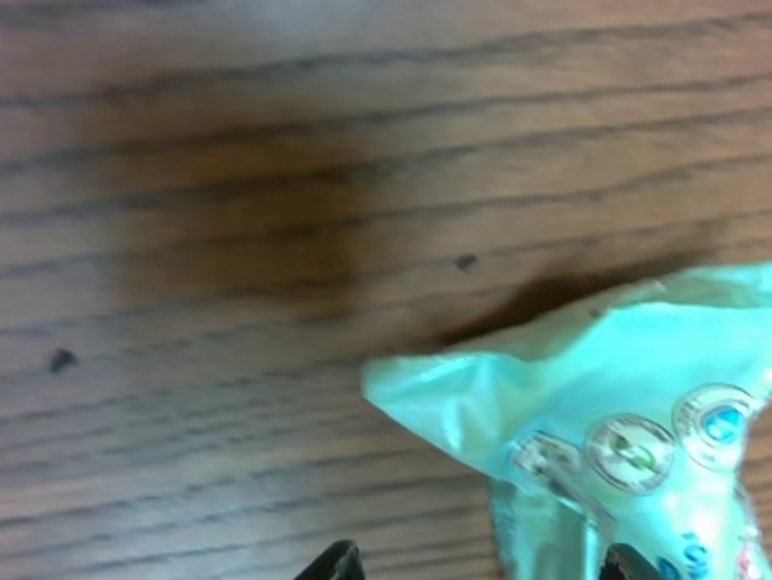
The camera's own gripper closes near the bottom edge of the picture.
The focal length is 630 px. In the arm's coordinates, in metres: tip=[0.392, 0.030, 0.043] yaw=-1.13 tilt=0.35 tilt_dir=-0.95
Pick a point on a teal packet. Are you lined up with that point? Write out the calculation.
Teal packet: at (602, 400)
Going straight down, the gripper lands at: (398, 425)
Error right in the image ≈ 0.031 m
Error up in the image ≈ 0.015 m
Image right, in the arm's axes = (cos(yaw), sin(yaw)) = (cos(-1.13), sin(-1.13)) = (0.427, -0.904)
Image up, in the arm's axes = (-sin(yaw), cos(yaw)) = (0.904, 0.427)
Move = error right * image right + error up * image up = 0.031 * (0.427, -0.904) + 0.015 * (0.904, 0.427) = (0.027, -0.022) m
Target = tip + move = (0.392, 0.030) + (0.027, -0.022) = (0.419, 0.008) m
Length of the move = sqrt(0.027^2 + (-0.022)^2) = 0.035 m
Lined up (within 0.02 m)? 0.035 >= 0.02, so no
